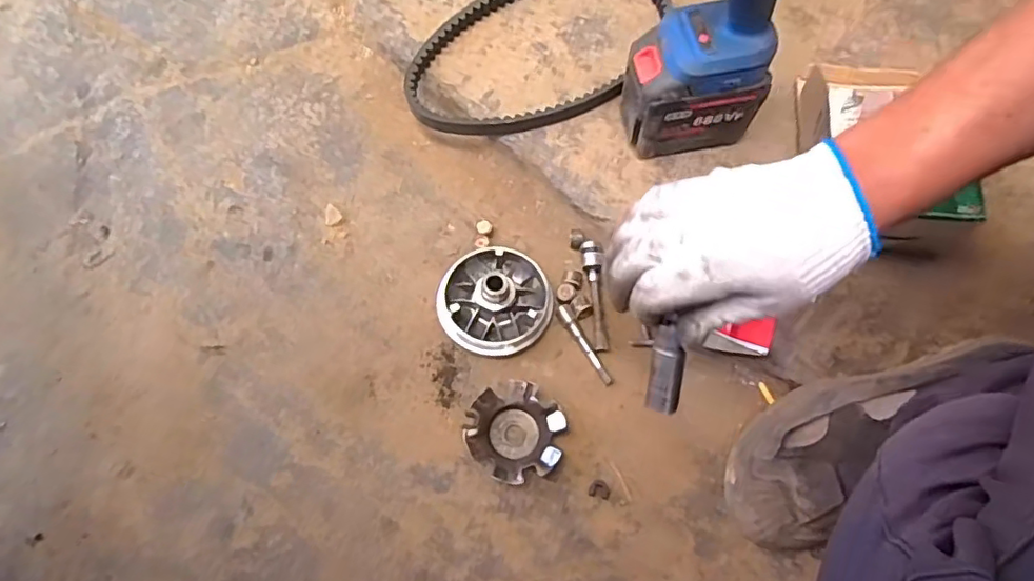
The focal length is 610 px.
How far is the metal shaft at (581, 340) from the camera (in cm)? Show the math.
Endpoints: (558, 304), (609, 385)
Physical size ≈ 8.6 cm
Size in the image = √((609 - 558)² + (385 - 304)²) = 96 px
Distance = focal length × physical size / size in the image = 610 × 8.6 / 96 = 54.6 cm
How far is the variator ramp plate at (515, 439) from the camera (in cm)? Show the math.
Endpoints: (462, 428), (568, 428)
Physical size ≈ 8.9 cm
Size in the image = 568 - 462 = 106 px
Distance = focal length × physical size / size in the image = 610 × 8.9 / 106 = 51.2 cm
